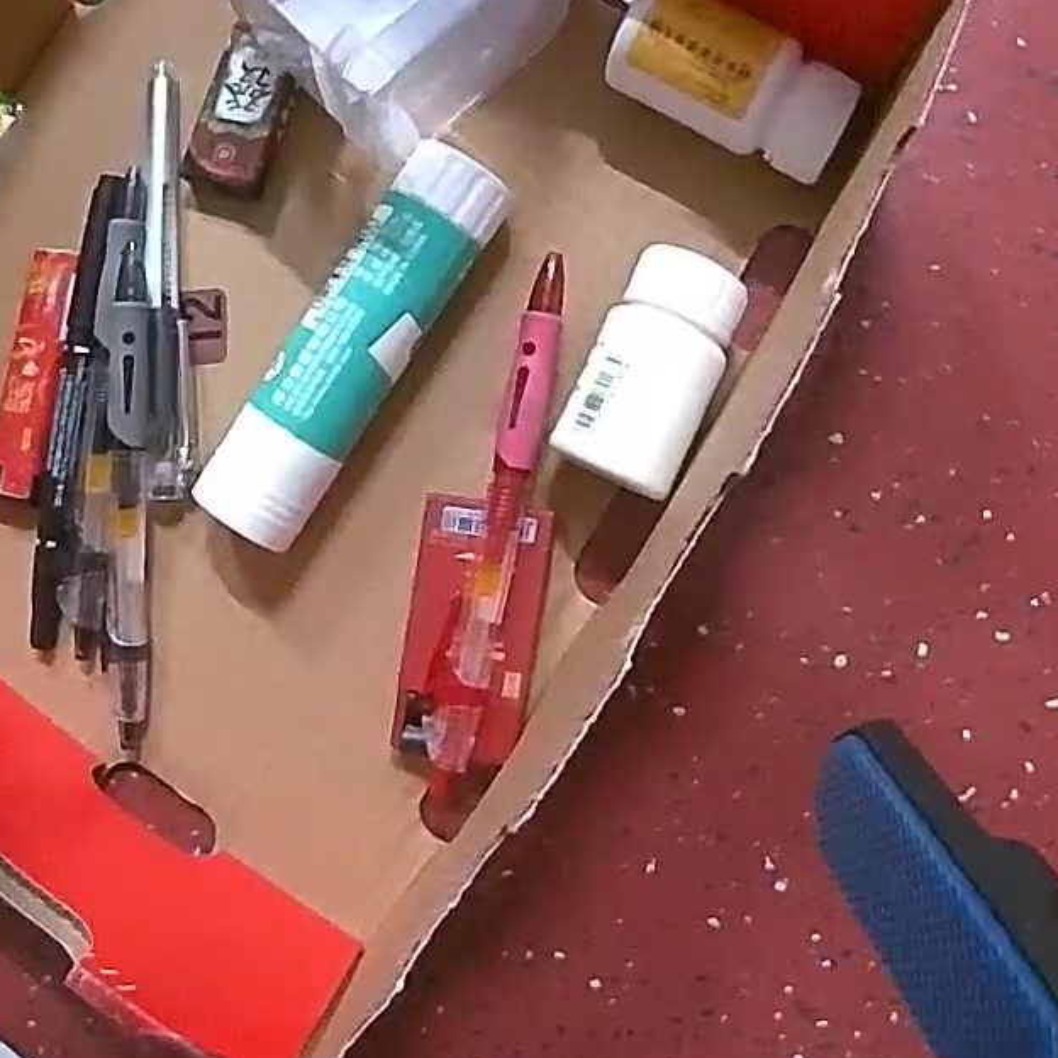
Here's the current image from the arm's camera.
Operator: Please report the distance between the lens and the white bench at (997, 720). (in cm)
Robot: not found
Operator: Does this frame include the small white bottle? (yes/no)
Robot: yes
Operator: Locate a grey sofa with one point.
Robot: not in the image
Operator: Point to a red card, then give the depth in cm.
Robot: (528, 604), 26.2 centimetres
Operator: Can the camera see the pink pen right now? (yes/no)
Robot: yes
